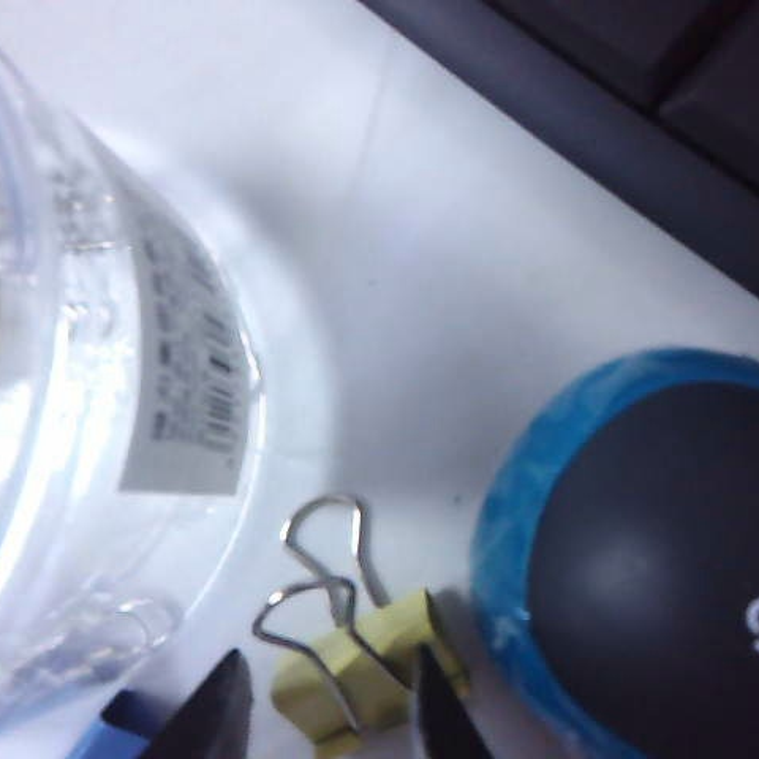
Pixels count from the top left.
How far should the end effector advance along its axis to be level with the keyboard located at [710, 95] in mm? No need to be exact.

Approximately 47mm.

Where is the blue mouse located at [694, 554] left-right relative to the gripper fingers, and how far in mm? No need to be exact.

Right: 41mm.

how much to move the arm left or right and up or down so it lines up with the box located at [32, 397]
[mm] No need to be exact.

Left: 25mm, up: 45mm.

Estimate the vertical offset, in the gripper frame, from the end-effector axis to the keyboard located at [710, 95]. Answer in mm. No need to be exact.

Up: 62mm.

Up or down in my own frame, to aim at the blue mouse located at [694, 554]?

Up.

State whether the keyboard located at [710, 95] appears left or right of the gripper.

Right.

